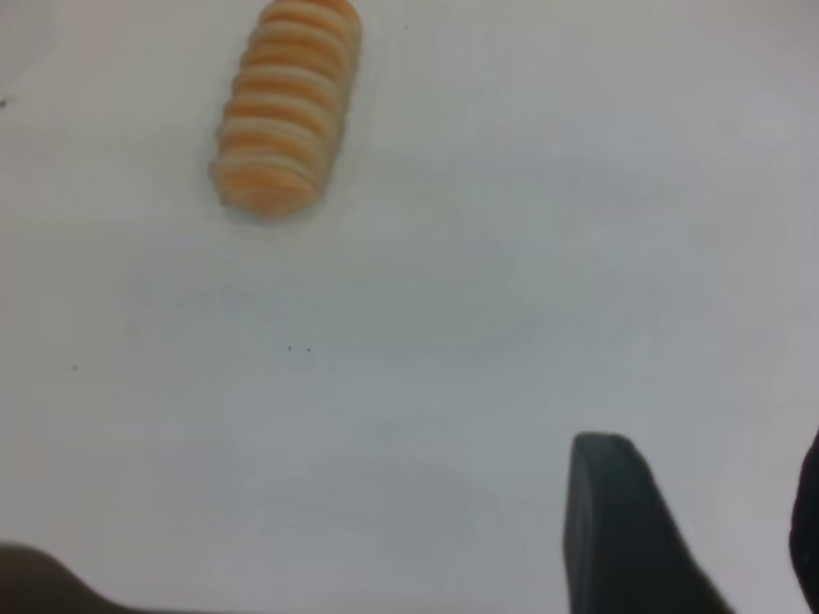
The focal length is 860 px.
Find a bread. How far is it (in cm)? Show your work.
Location: (283, 128)
Edge pixels: (234, 83), (343, 119)
Span in pixels = √((343 − 234)² + (119 − 83)²) = 115 px
True span ≈ 6.2 cm
Distance from the camera = focal length × true span ÷ span in pixels = 860 × 6.2 ÷ 115 = 46.4 cm
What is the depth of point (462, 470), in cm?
41.9
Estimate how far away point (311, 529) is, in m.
0.405
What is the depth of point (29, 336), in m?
0.441
